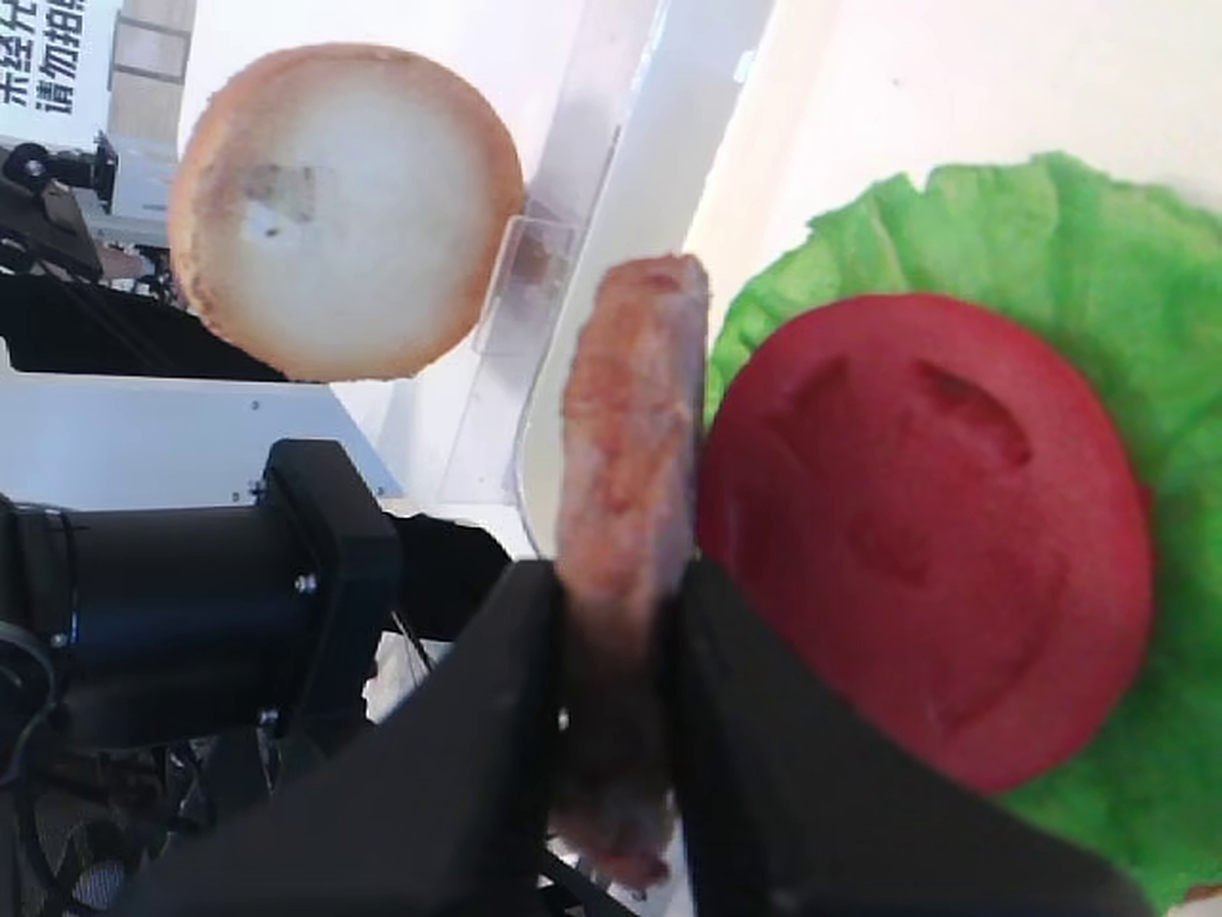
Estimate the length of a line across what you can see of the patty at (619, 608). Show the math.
Actual size ~ 7.9 cm
Opposite edges: (603, 874), (641, 260)
Size in the image = sqrt((641 - 603)**2 + (874 - 260)**2) = 615 px
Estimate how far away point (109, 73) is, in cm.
305.7
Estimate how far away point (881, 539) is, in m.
0.152
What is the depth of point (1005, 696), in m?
0.135
